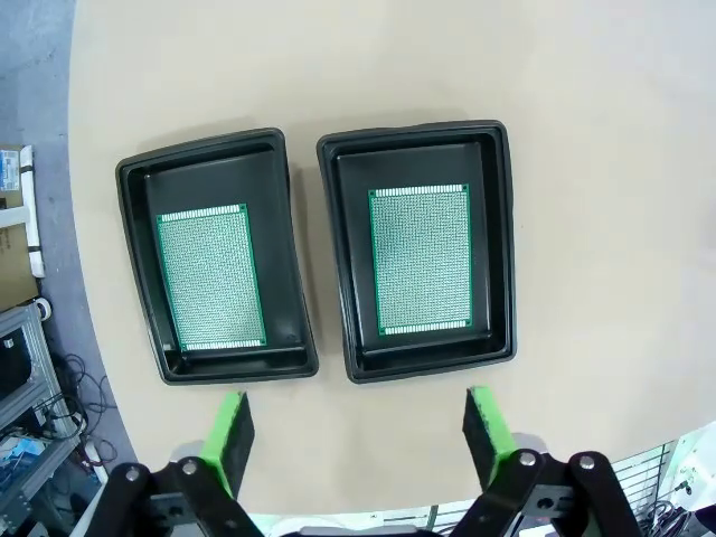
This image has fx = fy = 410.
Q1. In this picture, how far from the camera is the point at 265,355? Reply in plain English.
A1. Measured from the camera, the point at 265,355 is 32.8 centimeters away.

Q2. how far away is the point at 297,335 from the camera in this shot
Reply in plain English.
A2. The depth at the point at 297,335 is 32.7 centimeters.

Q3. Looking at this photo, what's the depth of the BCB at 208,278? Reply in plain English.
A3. In this image, the depth of the BCB at 208,278 is roughly 31.4 centimeters.

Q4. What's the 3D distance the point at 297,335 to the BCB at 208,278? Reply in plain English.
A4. The point at 297,335 and the BCB at 208,278 sit about 8.7 centimeters from each other.

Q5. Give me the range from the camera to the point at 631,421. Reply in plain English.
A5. By my estimate, the point at 631,421 is 37.3 centimeters from the camera.

